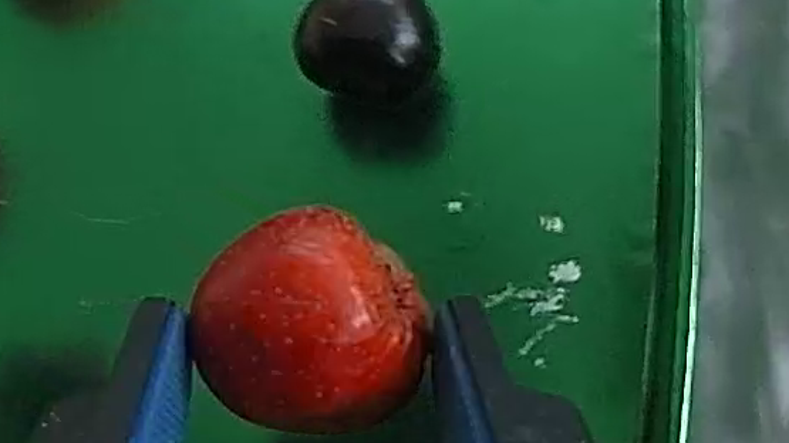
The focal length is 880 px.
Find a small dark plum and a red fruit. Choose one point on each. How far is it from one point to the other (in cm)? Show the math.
Small dark plum: at (370, 43), depth: about 16.2 cm
Red fruit: at (306, 318), depth: about 11.0 cm
Difference across the image: about 4.0 cm
Depth difference = 16.2 - 11.0 = 5.2 cm
Straight-line distance = sqrt(difference across the image^2 + depth difference^2) = sqrt(4.0^2 + 5.2^2) = 6.6 cm
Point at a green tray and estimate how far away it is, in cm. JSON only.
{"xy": [132, 112], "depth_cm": 19.5}
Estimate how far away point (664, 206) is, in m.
0.148
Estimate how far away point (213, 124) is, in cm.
18.7
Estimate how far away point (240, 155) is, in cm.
18.1
